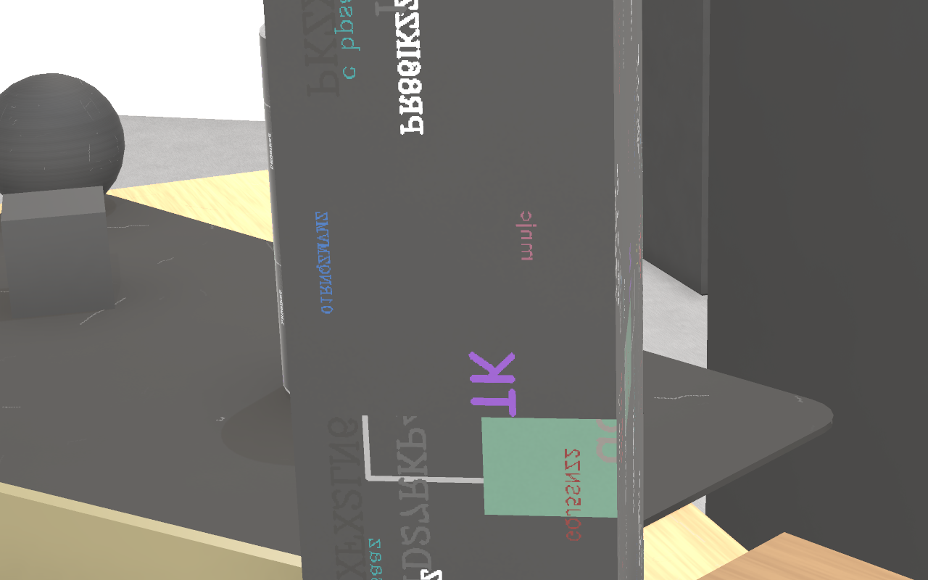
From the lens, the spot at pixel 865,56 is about 90.0 centimeters away.
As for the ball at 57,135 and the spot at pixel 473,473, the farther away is the ball at 57,135.
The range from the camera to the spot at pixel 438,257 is 32.5 centimeters.
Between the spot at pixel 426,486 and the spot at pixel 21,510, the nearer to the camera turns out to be the spot at pixel 426,486.
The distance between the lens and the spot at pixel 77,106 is 85.7 centimeters.
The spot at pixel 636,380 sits 43.0 centimeters from the camera.
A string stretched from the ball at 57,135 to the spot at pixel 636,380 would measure 48.4 centimeters.
